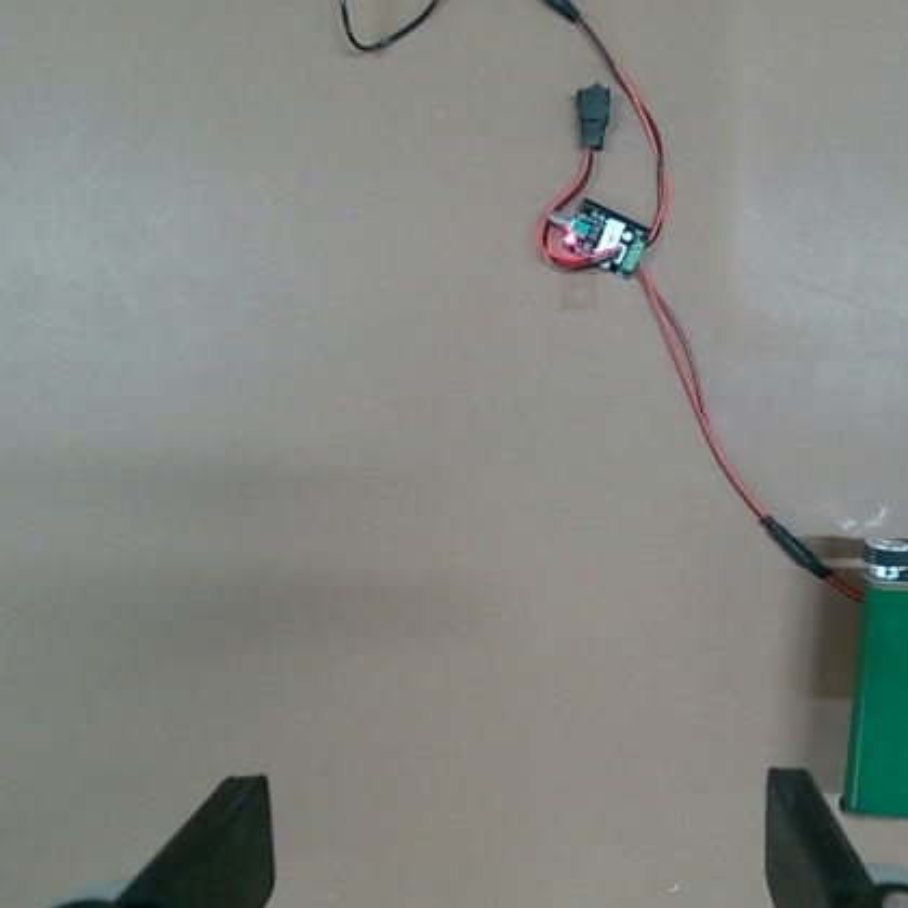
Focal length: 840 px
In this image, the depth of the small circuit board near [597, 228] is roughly 54.1 cm.
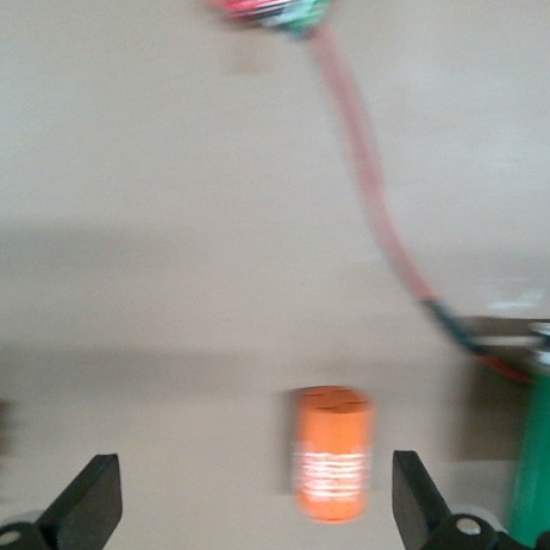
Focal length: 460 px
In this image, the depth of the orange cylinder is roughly 29.4 cm.
